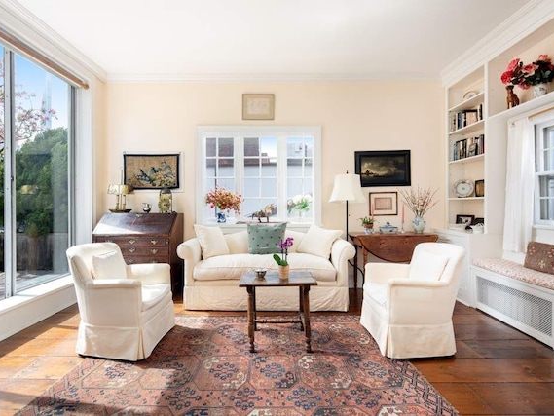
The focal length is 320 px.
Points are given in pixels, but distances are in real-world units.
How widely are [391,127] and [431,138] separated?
1.86ft

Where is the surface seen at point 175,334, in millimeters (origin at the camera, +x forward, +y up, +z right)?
(2822, -1106, -886)

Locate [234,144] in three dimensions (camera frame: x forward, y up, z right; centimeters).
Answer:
(445, 87, -59)

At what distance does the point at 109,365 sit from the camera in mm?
2283

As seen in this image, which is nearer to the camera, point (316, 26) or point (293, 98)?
point (316, 26)

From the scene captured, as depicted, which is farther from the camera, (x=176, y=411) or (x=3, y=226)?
(x=3, y=226)

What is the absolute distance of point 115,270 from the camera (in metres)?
2.68

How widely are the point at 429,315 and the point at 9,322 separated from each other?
136 inches

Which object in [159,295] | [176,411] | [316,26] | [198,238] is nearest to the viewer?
[176,411]

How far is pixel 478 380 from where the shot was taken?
213cm

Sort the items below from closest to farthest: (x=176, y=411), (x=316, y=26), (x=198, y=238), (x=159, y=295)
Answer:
1. (x=176, y=411)
2. (x=159, y=295)
3. (x=316, y=26)
4. (x=198, y=238)

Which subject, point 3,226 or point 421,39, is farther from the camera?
point 421,39

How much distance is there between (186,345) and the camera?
8.58ft

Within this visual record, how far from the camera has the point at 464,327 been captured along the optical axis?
303cm

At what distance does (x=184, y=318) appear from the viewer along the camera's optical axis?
3.24 metres

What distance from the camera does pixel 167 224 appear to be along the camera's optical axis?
12.8ft

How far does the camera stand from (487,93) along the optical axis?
3612 mm

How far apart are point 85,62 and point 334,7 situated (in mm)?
2955

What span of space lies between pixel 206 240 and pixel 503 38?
12.4 feet

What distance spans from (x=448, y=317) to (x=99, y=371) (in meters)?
2.52

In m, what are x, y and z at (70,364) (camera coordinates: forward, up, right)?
(2.29, -1.12, -1.47)

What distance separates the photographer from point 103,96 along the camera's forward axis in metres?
4.33

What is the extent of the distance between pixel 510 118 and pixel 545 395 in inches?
107
